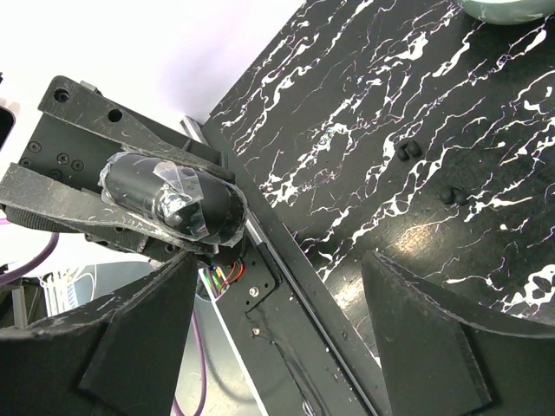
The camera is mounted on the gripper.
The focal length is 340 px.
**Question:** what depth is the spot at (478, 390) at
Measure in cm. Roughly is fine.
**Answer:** That's 6 cm.

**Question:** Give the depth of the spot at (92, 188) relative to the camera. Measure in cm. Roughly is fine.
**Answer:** The spot at (92, 188) sits about 19 cm away.

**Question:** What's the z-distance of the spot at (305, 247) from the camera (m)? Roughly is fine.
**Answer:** 0.46 m from the camera.

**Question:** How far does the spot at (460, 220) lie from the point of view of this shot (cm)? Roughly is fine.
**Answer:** That's 37 cm.

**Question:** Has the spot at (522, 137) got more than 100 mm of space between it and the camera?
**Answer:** yes

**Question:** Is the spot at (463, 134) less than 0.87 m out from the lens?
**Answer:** yes

